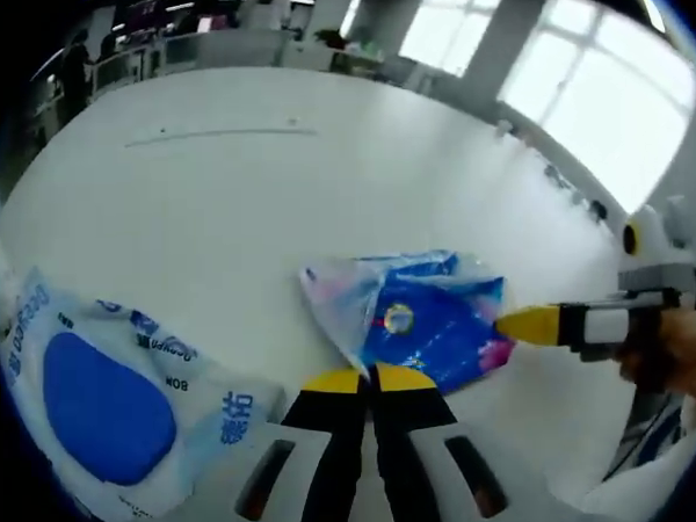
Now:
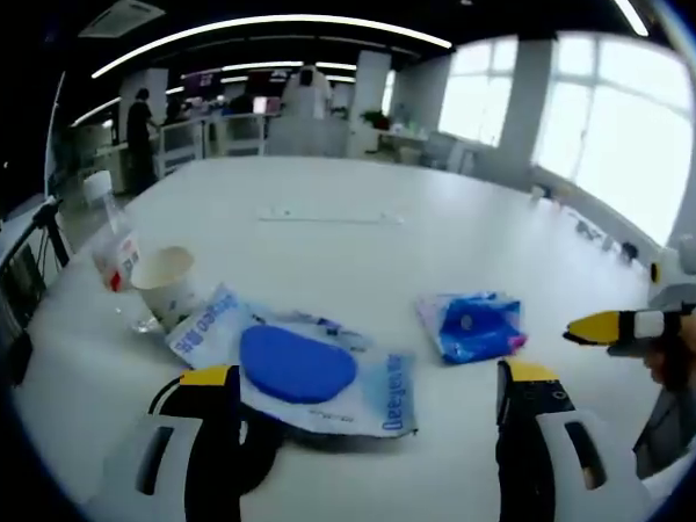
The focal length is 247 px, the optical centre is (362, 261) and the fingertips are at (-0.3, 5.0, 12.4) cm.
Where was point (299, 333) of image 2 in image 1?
[105, 349]
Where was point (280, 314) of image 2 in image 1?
[87, 310]
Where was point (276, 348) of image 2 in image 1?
[80, 377]
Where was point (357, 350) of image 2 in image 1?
[176, 386]
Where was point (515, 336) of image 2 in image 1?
[491, 342]
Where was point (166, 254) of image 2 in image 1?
out of view
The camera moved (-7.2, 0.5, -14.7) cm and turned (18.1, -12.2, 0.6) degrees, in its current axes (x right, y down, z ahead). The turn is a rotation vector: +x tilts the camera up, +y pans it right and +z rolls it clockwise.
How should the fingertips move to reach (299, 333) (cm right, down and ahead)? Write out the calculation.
Same point in image 1: (105, 349)
Lens distortion: too large to triangulate
Depth by eye ≈ 23.3 cm
Right of the camera ≈ -6.2 cm
Down from the camera ≈ 7.2 cm
Offset = (right, down, depth) - fingertips = (-6.2, 7.2, 23.3) - (-0.3, 5.0, 12.4) = (-5.9, 2.2, 10.9) cm
Between the fingers? no
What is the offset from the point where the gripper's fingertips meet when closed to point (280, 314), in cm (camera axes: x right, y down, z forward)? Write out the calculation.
Same point in image 1: (87, 310)
Lens distortion: too large to triangulate
Depth by eye ≈ 24.6 cm
Right of the camera ≈ -8.7 cm
Down from the camera ≈ 5.7 cm
Offset = (right, down, depth) - fingertips = (-8.7, 5.7, 24.6) - (-0.3, 5.0, 12.4) = (-8.4, 0.7, 12.2) cm
Between the fingers? no
